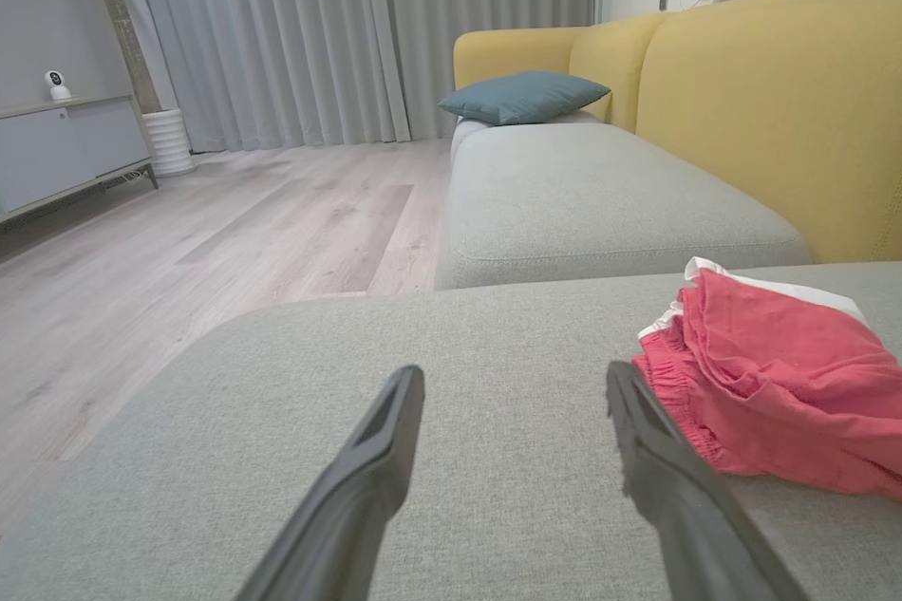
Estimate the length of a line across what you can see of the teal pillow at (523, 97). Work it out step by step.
Physical size ≈ 65.2 cm
Endpoints: (439, 104), (609, 91)
Apparent size = sqrt((609 - 439)^2 + (104 - 91)^2) = 170 px
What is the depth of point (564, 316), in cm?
40.5
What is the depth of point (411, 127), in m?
3.50
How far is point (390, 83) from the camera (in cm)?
330.5
